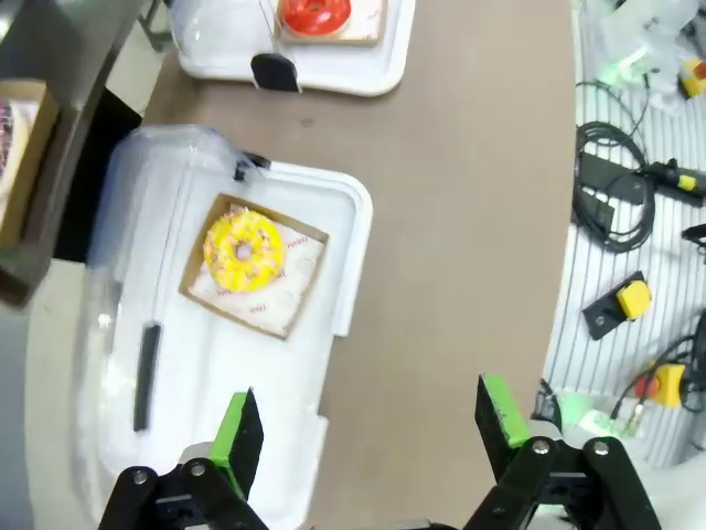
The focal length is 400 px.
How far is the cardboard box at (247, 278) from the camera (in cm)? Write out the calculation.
Physical span ~ 13.3 cm
Edges: (230, 319), (276, 212)
Span in the image = sqrt((276 - 230)**2 + (319 - 212)**2) = 116 px
Depth = focal length * physical span / span in the image = 400 * 13.3 / 116 = 45.9 cm
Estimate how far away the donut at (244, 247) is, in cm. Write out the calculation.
Physical span ~ 9.2 cm
Edges: (227, 213), (259, 287)
Span in the image = sqrt((259 - 227)**2 + (287 - 213)**2) = 81 px
Depth = focal length * physical span / span in the image = 400 * 9.2 / 81 = 45.4 cm
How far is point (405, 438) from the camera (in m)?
0.454
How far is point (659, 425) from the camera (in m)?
0.582
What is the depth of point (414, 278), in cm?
46.3
